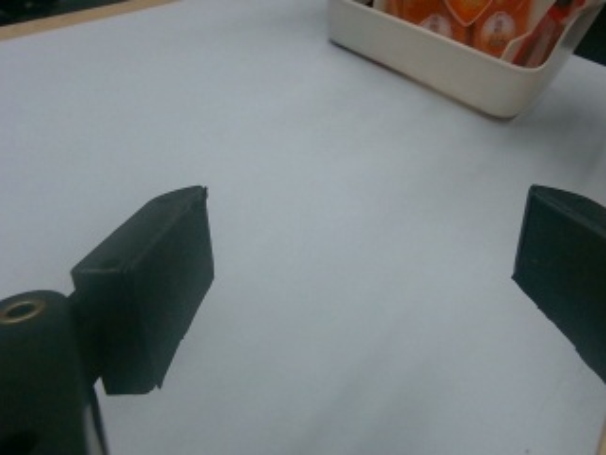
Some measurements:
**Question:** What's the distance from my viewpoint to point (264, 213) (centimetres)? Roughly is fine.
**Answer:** 26 cm

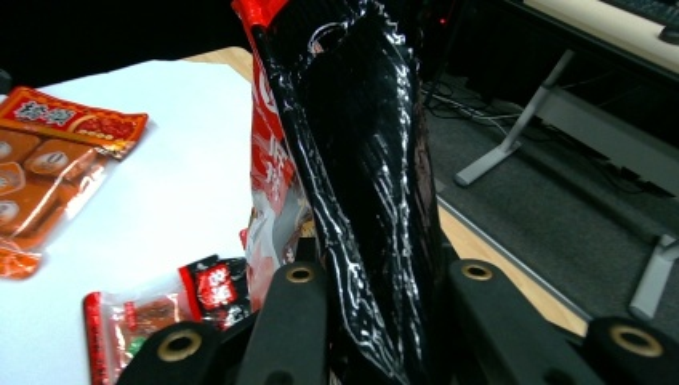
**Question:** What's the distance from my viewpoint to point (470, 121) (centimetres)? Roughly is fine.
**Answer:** 188 cm

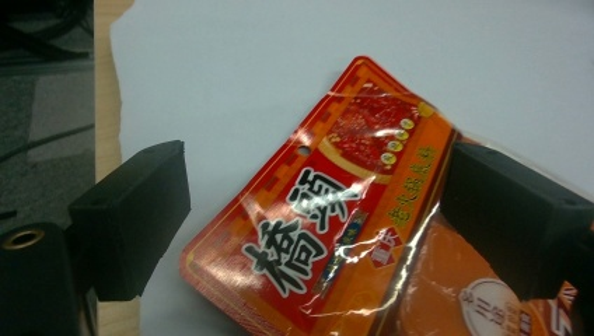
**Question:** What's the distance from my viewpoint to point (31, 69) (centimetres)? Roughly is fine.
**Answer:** 110 cm

